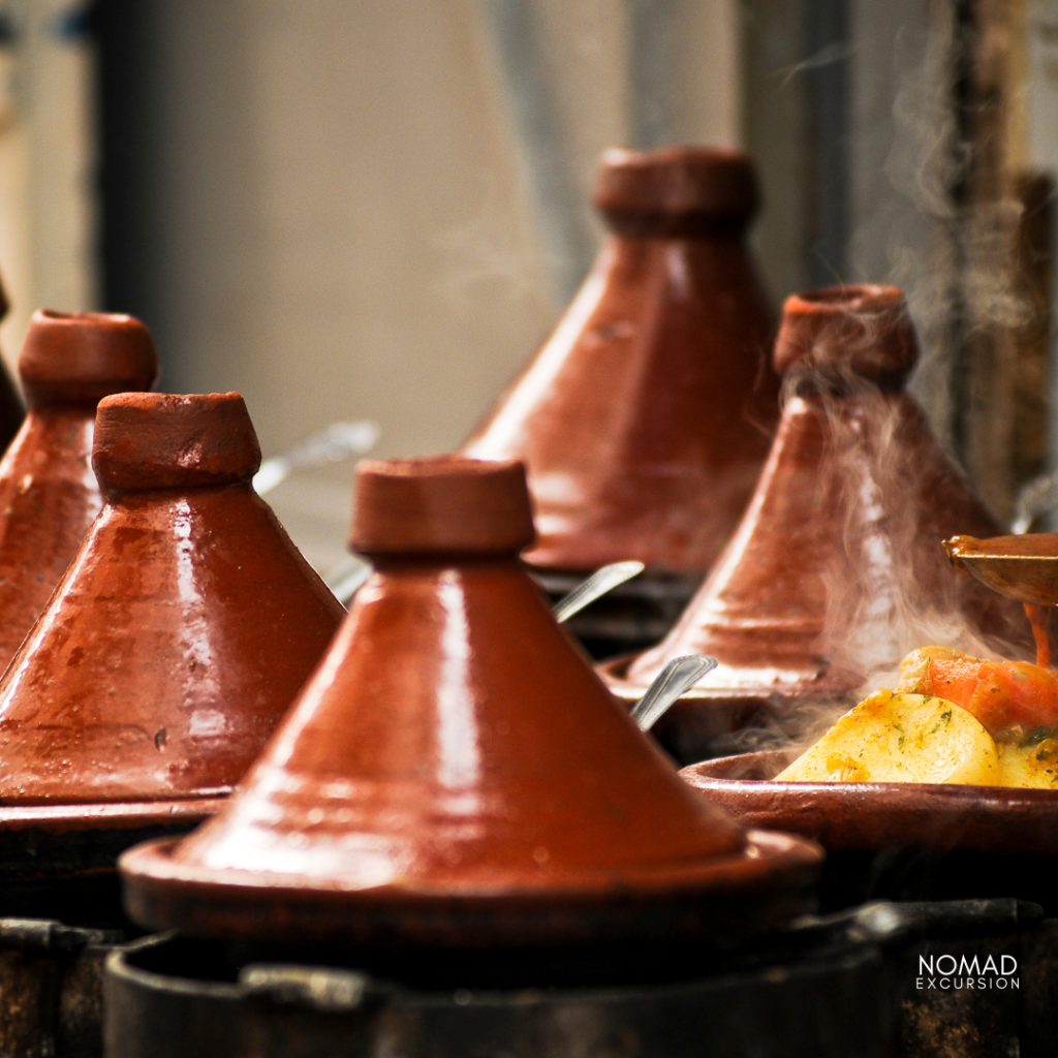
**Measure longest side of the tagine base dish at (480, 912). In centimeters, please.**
23.7

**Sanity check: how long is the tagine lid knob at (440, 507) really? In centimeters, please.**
6.5

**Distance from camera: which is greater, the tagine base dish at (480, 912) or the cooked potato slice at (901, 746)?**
cooked potato slice

